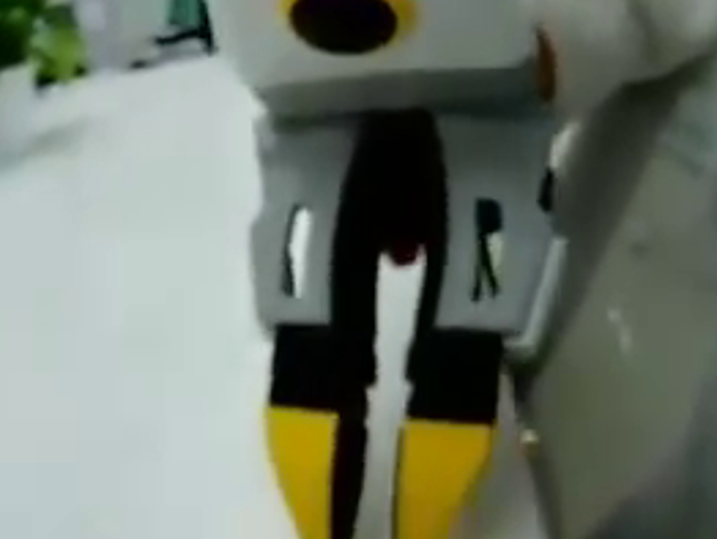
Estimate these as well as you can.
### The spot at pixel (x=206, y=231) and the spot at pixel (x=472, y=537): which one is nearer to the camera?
Going with the spot at pixel (x=472, y=537).

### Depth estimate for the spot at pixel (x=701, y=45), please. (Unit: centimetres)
Its depth is about 19.5 centimeters.

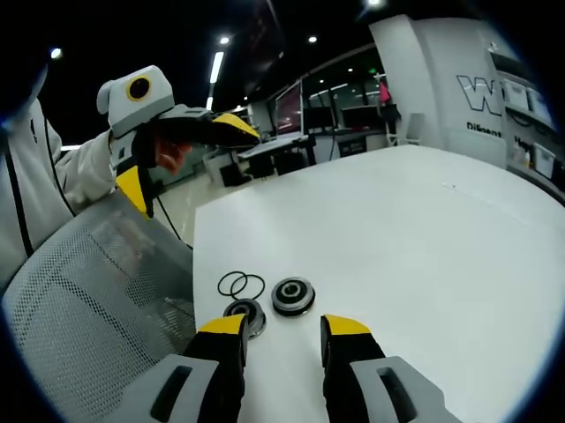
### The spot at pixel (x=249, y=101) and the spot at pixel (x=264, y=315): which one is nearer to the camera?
Going with the spot at pixel (x=264, y=315).

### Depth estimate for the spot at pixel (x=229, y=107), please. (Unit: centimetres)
Its depth is about 412.2 centimeters.

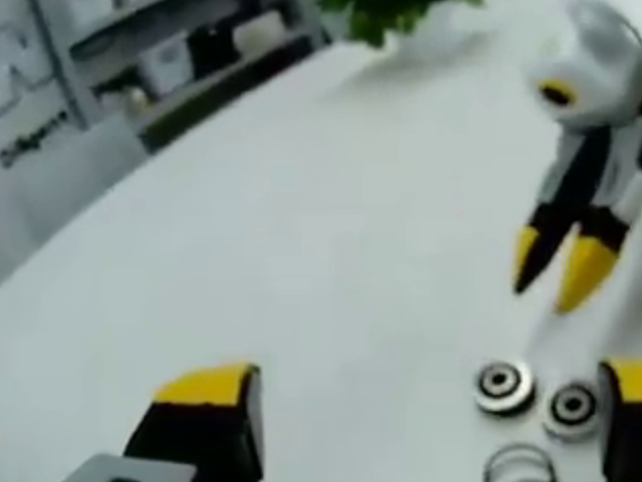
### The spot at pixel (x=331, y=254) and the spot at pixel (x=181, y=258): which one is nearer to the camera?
Going with the spot at pixel (x=331, y=254).

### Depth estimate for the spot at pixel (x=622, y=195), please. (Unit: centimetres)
Its depth is about 20.6 centimeters.

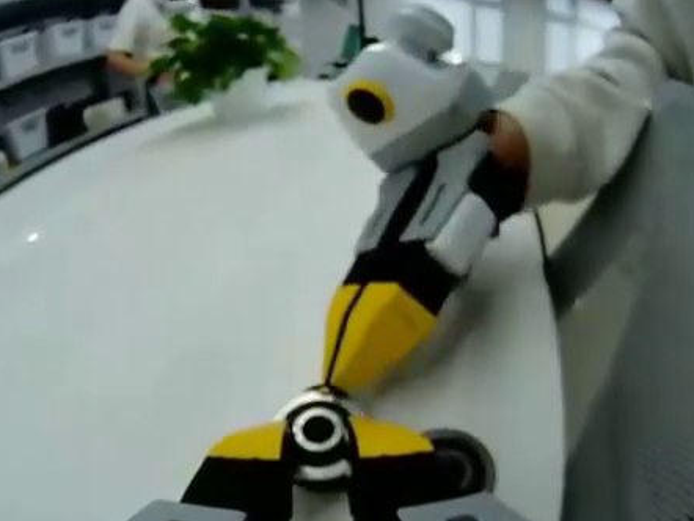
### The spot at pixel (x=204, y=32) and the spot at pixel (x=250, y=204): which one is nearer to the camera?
Going with the spot at pixel (x=250, y=204).

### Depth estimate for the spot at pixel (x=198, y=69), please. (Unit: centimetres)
Its depth is about 61.7 centimeters.

